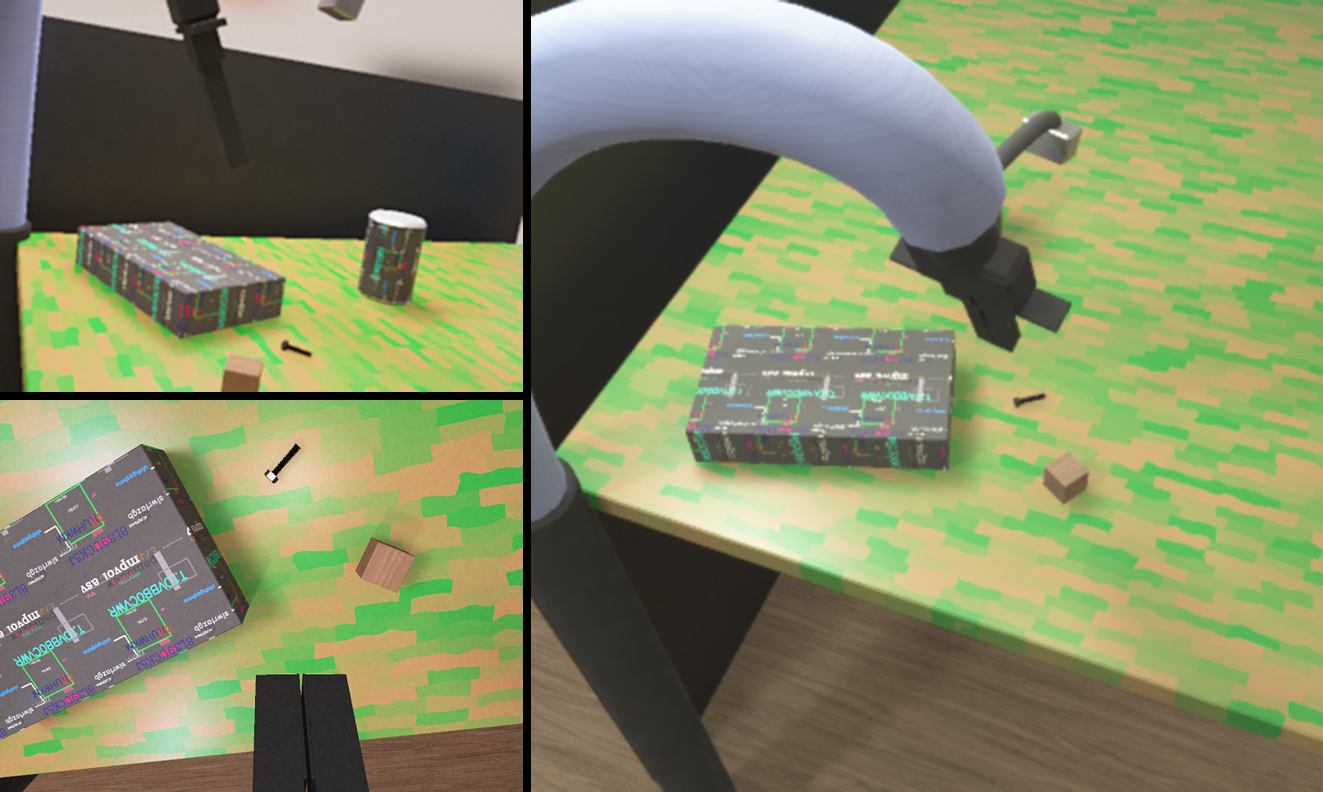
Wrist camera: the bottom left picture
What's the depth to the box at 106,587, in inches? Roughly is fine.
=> 11 inches.
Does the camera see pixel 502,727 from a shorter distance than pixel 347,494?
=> No.
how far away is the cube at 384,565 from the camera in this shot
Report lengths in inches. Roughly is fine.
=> 11 inches.
